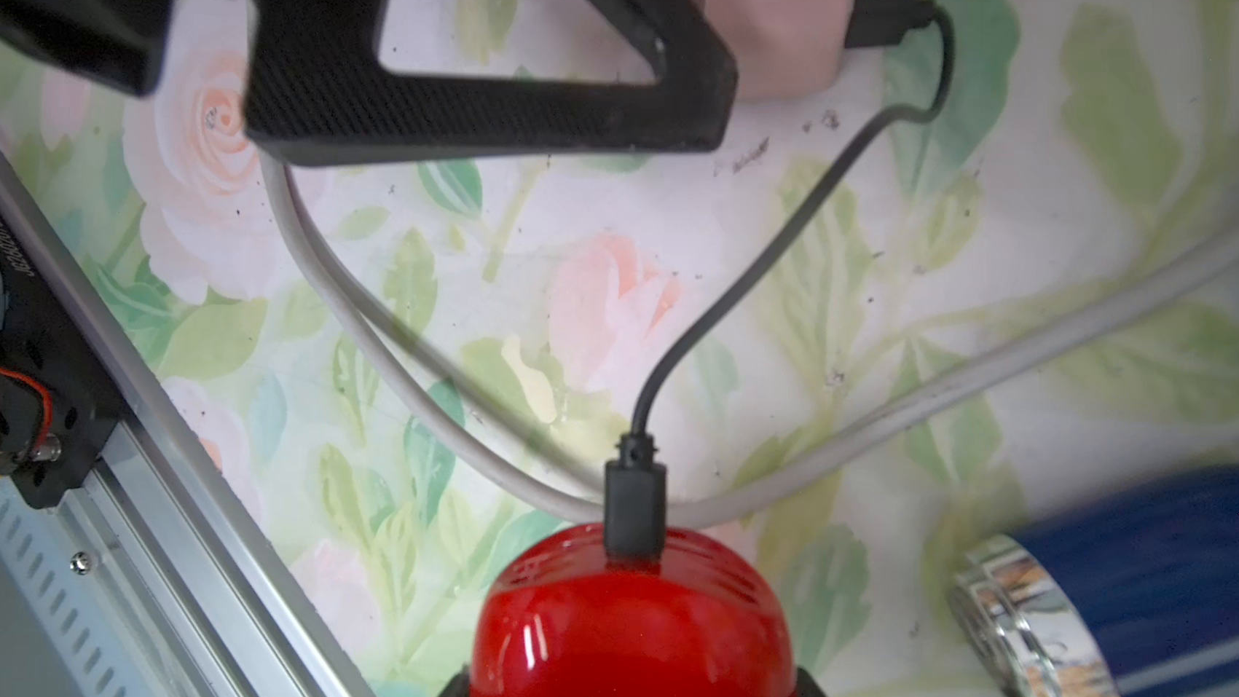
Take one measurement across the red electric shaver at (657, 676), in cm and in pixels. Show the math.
Actual span ≈ 5.1 cm
Edge pixels: (470, 676), (795, 676)
Apparent span = 795 - 470 = 325 px
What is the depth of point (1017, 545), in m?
0.106
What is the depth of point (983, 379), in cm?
12.3
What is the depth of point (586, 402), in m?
0.154
